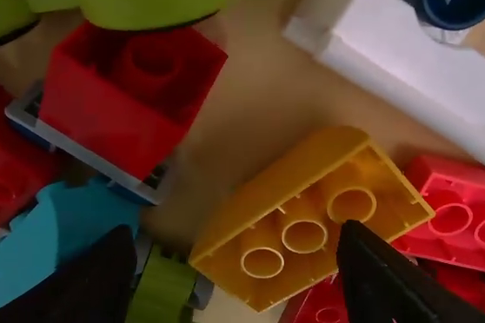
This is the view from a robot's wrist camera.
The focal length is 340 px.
**What lateral offset do the fingertips have to make up to be aligned with the red sloped brick at (128, 102)? Answer in m.**
Left: 0.024 m

**Estimate the left/right move needed to align the gripper with the yellow-orange brick at (302, 220). Answer in m.**
Right: 0.018 m

**In the image, to point at the red sloped brick at (128, 102), up or down for the end effector?**
Up

